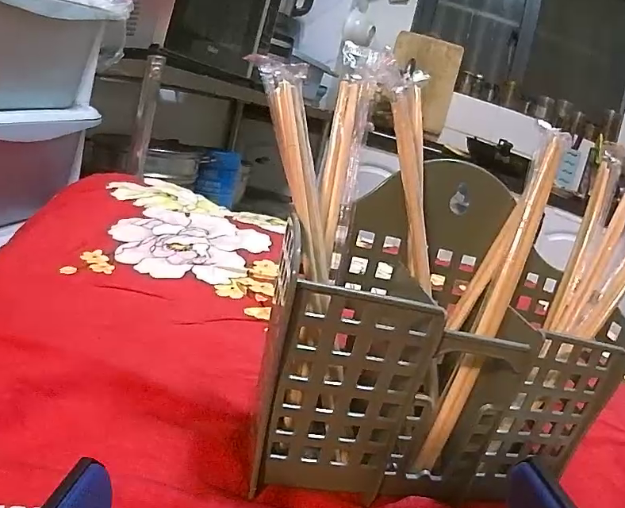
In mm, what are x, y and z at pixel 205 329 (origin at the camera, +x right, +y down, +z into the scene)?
(-77, 53, 344)

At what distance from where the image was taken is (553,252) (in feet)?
5.614

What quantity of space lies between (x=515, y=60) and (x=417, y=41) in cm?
51.7

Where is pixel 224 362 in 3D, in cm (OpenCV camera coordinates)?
(-5.7, 6.9, 30.7)

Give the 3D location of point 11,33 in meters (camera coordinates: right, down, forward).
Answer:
(-0.354, -0.282, 0.466)

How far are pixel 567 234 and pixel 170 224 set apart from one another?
1.622 m

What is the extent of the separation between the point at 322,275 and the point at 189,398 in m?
0.106

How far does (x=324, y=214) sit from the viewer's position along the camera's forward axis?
241mm

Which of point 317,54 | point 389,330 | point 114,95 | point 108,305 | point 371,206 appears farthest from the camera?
point 317,54

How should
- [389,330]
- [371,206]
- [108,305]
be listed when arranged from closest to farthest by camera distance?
[389,330] → [371,206] → [108,305]

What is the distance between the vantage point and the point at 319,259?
0.743 ft

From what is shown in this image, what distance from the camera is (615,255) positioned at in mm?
241

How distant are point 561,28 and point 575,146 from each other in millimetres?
649

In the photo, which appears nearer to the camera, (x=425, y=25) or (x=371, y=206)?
(x=371, y=206)

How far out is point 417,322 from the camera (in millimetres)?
190

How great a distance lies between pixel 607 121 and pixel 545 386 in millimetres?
2404

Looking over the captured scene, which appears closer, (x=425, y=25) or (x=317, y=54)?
(x=317, y=54)

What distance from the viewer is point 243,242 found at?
1.671 feet

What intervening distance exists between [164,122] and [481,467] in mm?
1436

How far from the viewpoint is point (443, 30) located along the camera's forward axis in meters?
2.337

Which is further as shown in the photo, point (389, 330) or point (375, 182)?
point (375, 182)

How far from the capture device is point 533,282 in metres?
0.271

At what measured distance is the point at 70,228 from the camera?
1.502 ft
